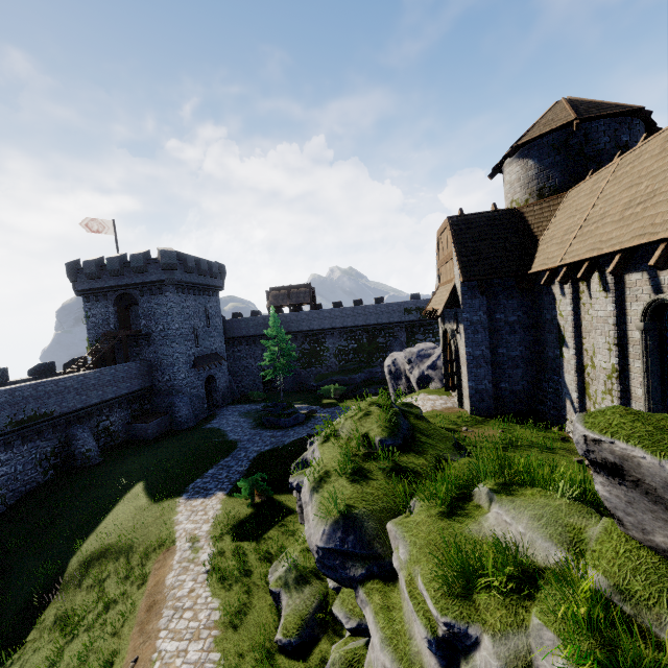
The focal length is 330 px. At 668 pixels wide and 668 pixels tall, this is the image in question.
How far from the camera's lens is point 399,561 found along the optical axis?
6.34 metres

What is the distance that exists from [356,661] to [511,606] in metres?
4.13

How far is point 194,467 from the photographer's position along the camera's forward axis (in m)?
22.0

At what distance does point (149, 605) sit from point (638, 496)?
14.9 metres

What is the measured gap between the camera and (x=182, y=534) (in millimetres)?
15086

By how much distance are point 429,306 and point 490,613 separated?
16328 mm

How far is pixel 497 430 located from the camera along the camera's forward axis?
12727mm

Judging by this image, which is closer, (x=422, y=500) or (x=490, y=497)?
(x=490, y=497)

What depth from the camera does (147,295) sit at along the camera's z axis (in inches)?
1283

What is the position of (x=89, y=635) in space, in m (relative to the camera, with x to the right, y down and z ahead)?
(-8.13, 10.00, 11.09)

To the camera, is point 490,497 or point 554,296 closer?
point 490,497

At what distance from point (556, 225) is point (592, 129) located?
447 centimetres

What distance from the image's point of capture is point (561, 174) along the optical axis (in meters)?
14.2

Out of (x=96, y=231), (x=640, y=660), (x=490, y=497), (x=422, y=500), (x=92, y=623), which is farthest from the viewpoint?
(x=96, y=231)

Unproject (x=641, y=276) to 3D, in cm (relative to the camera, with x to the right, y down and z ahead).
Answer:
(766, -144, 833)

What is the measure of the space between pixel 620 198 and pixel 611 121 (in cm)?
687

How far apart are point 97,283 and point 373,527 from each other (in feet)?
119

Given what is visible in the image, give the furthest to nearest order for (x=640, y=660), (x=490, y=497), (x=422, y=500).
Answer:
(x=422, y=500)
(x=490, y=497)
(x=640, y=660)

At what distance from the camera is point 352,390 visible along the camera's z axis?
38.0 metres

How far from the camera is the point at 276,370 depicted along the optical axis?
121ft

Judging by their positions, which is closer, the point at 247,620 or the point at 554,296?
the point at 247,620

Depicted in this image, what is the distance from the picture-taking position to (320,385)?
39.3 meters

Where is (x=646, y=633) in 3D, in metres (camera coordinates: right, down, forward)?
(3.22, 3.08, 3.45)
